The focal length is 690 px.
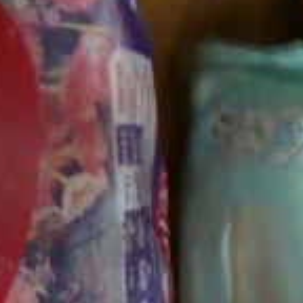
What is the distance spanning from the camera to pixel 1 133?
0.497 ft

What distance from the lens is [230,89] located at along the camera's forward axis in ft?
0.577

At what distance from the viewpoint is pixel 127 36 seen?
154mm

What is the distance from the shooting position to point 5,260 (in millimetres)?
152

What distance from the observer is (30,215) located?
0.496 ft

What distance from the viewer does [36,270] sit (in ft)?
0.494

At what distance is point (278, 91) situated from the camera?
0.557 ft

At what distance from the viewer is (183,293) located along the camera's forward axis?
7.11 inches

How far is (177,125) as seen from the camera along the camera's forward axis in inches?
7.88
